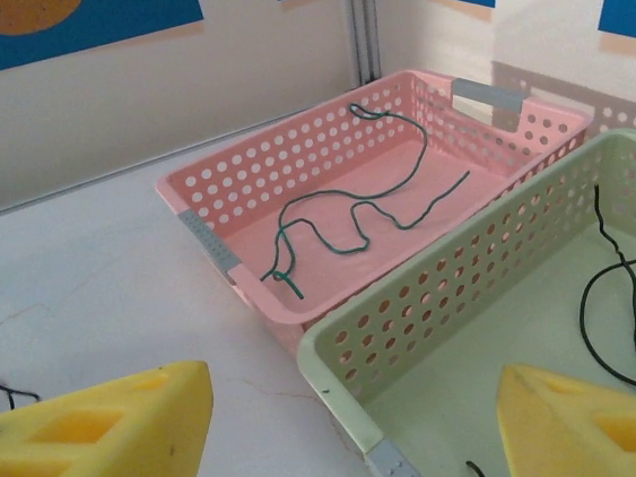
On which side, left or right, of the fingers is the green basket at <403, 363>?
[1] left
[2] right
[2] right
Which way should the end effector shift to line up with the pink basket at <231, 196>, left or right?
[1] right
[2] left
[2] left
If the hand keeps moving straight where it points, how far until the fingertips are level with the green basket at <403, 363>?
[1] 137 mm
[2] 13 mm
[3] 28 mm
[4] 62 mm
[1] 137 mm
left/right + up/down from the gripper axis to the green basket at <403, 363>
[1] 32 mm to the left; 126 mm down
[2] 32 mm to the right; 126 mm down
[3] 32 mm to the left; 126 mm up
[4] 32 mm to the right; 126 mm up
[2] 32 mm to the right; 126 mm down
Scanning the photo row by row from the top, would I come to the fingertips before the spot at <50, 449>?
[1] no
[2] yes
[2] yes
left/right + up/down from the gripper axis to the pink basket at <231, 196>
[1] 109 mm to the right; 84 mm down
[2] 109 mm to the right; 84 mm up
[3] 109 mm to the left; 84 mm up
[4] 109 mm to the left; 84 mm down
[4] 109 mm to the left; 84 mm down
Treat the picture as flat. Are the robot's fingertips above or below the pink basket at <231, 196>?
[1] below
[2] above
[1] below
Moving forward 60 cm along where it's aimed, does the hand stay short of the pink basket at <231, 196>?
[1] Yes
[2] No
[2] No
